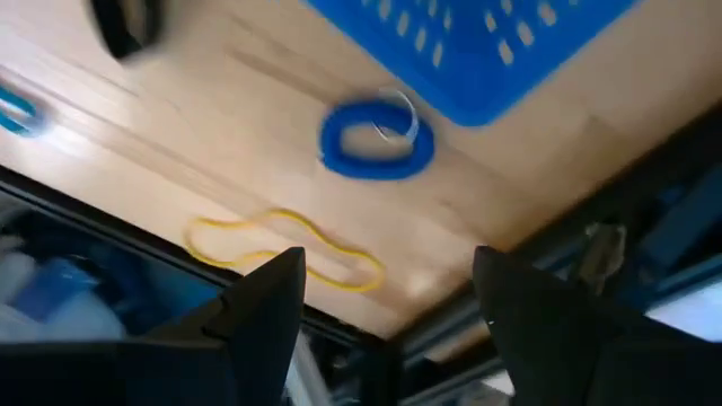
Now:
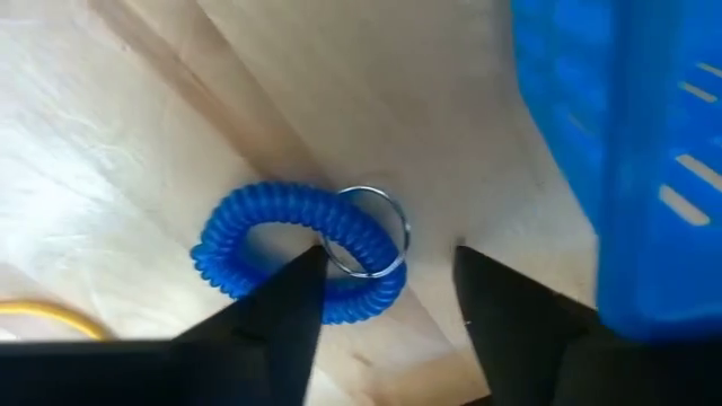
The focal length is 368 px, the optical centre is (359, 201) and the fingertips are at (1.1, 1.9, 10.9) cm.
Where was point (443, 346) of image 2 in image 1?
[497, 179]
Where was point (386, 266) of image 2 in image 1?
[409, 127]
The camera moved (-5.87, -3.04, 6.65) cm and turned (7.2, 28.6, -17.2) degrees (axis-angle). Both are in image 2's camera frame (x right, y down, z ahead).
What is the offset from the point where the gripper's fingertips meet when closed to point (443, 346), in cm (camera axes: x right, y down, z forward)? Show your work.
In image 1: (497, 179)
Lens distortion: small
Corrected for the turn = (497, 179) rotated by (-7.2, -28.6, 17.2) degrees = (303, 238)
Disparity in x = 303 - 443 = -140 px
Pixels from centre = 303 - 359 = -56 px
Depth = (focal length · move right - pixels from centre · move ahead) / disparity = (368 · (-5.87) - (-56) · 6.65) / (-140) = (-2160.16 - (-372.4)) / (-140) = -1787.76 / (-140) = 12.8 cm
Right of the camera = (x - centre x) · depth / focal length = (443 - 359) · 12.8 / 368 = 2.9 cm
Down from the camera = (y - centre y) · depth / focal length = (346 - 201) · 12.8 / 368 = 5.0 cm
From the fingertips = (right, down, depth) - fingertips = (2.9, 5.0, 12.8) - (1.1, 1.9, 10.9) = (1.8, 3.1, 1.9) cm
Between the fingers? no
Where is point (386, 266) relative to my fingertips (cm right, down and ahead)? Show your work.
In image 1: (409, 127)
Lens distortion: small
Corrected for the turn = (409, 127) rotated by (-7.2, -28.6, 17.2) degrees = (236, 162)
Disparity in x = 236 - 386 = -150 px
Pixels from centre = 236 - 359 = -123 px
Depth = (focal length · move right - pixels from centre · move ahead) / disparity = (368 · (-5.87) - (-123) · 6.65) / (-150) = (-2160.16 - (-817.95)) / (-150) = -1342.21 / (-150) = 8.9 cm
Right of the camera = (x - centre x) · depth / focal length = (386 - 359) · 8.9 / 368 = 0.7 cm
Down from the camera = (y - centre y) · depth / focal length = (266 - 201) · 8.9 / 368 = 1.6 cm
From the fingertips = (right, down, depth) - fingertips = (0.7, 1.6, 8.9) - (1.1, 1.9, 10.9) = (-0.4, -0.3, -2.0) cm
Between the fingers? yes
